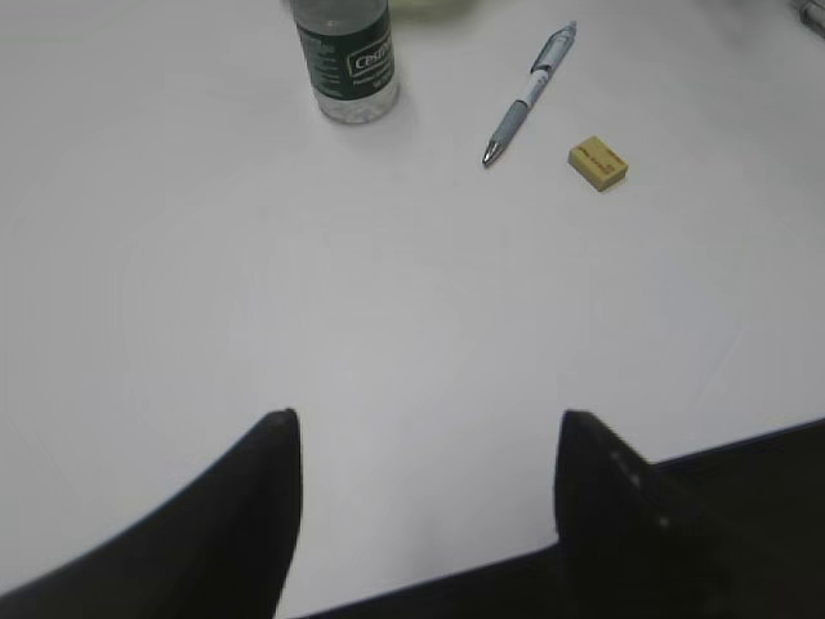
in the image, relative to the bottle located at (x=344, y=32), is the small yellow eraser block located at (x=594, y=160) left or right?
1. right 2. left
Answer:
1. right
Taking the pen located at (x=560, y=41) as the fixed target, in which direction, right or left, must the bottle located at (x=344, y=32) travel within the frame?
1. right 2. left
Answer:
1. right
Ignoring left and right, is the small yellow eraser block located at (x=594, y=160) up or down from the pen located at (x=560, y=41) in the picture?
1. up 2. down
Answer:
2. down
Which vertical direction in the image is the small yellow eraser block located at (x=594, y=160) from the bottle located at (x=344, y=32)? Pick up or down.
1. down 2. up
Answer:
1. down
